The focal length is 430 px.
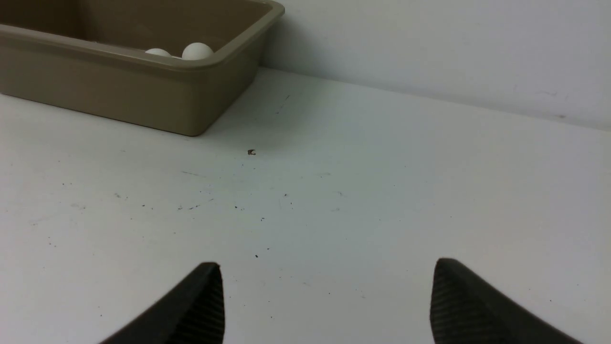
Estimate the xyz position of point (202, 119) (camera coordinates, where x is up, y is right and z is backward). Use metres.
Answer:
(0.061, -0.114, -0.438)

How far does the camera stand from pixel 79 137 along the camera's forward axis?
0.436 m

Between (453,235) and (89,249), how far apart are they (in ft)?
0.938

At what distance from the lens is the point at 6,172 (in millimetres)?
384

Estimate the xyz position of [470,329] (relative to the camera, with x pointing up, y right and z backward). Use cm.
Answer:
(-3.2, 3.3, -9.3)

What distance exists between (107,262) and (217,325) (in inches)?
9.37

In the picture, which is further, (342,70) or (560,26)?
(342,70)

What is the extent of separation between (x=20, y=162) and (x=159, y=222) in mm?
161

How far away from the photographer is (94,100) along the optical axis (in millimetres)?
442

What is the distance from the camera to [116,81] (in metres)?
0.411

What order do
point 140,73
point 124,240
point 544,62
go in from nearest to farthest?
1. point 124,240
2. point 140,73
3. point 544,62

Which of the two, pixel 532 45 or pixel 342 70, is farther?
pixel 342 70

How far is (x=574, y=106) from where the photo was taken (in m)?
0.551

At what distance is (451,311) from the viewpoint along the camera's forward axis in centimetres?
10.4

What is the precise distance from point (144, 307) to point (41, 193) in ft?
0.529

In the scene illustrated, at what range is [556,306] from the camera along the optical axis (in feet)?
1.025

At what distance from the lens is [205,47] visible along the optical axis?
544 millimetres

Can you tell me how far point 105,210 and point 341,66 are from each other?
361 mm

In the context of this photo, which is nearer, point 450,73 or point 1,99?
point 1,99

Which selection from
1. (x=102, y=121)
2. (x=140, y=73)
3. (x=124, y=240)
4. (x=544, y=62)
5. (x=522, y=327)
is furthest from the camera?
(x=544, y=62)

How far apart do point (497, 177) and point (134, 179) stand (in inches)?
13.72

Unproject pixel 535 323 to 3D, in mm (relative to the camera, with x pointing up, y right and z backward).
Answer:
(-27, 42, -83)

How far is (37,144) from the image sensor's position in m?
0.421
